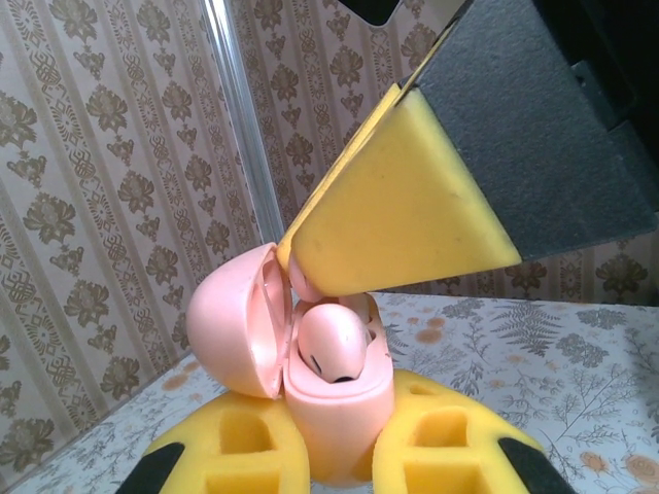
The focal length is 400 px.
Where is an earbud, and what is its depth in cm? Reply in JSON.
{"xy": [332, 345], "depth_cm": 6.7}
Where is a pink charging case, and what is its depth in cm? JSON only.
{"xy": [345, 407], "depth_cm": 6.3}
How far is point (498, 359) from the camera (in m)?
0.54
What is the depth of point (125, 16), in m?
0.66
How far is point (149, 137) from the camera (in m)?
0.70
